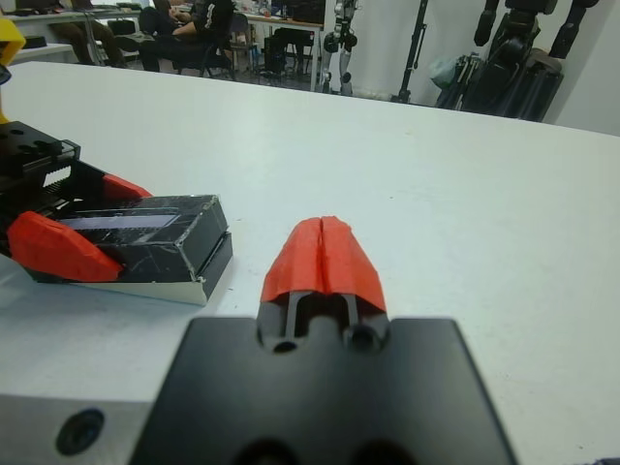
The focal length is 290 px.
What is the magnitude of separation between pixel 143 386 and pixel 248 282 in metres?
0.074

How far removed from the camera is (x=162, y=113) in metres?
0.402

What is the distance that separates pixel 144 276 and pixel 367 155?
0.916ft

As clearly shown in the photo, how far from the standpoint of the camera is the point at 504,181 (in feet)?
1.060

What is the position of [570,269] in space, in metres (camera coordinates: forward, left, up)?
(0.216, -0.189, -0.014)

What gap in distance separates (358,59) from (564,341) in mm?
3324

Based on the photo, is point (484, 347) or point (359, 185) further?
point (359, 185)

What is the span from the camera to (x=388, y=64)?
2808 millimetres

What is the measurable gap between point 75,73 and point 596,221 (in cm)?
84.1

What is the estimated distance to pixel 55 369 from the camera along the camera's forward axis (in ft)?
0.417

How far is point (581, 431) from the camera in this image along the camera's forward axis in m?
0.128

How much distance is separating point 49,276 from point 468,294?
251 millimetres

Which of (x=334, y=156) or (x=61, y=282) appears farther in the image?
(x=334, y=156)

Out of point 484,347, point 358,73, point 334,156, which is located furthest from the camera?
point 358,73

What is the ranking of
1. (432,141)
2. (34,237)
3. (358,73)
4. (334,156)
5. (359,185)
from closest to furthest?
(34,237) < (359,185) < (334,156) < (432,141) < (358,73)

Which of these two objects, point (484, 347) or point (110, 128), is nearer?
point (484, 347)

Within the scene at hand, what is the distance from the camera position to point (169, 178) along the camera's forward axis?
0.270 m

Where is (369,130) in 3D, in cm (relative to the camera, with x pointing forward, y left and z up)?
(42.0, -7.3, 17.5)

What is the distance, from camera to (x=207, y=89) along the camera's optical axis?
20.41 inches

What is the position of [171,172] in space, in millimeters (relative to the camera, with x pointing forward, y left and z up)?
(279, 142, 75)

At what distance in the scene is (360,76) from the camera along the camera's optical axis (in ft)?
9.597

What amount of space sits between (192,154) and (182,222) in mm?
194

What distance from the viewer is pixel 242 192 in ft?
0.859
